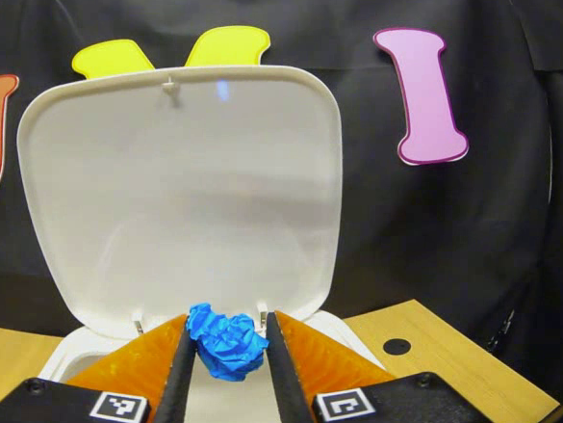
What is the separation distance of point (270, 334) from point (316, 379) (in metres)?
0.04

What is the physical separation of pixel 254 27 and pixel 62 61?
1.140 feet

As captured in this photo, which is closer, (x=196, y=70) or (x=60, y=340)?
(x=196, y=70)

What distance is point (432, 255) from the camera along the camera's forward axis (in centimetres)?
57.7

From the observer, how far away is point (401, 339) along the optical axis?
0.49m

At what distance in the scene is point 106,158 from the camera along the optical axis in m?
0.14

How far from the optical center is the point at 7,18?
0.30 meters

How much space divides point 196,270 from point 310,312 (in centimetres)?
7.9

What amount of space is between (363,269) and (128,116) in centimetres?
50.9

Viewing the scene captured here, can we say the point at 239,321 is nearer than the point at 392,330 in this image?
Yes

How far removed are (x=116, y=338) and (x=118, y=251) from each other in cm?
7.2

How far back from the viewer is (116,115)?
0.13m

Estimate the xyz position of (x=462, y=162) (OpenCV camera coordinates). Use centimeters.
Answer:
(36.9, -10.2, 53.6)

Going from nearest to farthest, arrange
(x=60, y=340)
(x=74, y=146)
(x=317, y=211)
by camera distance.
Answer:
(x=74, y=146) < (x=317, y=211) < (x=60, y=340)

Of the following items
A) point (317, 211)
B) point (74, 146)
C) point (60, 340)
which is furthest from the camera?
point (60, 340)

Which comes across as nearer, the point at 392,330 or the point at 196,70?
the point at 196,70

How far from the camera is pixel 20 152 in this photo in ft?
0.38

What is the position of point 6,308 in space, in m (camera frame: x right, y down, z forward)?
(-0.517, 0.235, 0.388)

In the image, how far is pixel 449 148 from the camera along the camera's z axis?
505mm

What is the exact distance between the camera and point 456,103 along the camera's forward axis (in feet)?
1.65

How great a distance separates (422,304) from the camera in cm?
61.4

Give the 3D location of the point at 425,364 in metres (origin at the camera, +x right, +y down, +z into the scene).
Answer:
(0.248, 0.286, 0.408)

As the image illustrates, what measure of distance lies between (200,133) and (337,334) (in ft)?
0.49
